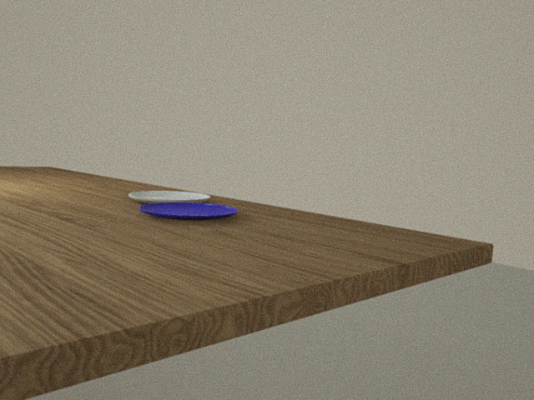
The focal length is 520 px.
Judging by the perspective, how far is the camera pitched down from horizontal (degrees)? 6 degrees.
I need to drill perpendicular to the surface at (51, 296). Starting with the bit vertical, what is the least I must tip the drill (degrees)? 0 degrees.
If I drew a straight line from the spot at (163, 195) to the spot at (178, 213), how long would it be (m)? 0.264m.
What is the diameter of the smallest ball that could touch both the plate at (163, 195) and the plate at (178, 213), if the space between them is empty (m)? 0.030m.
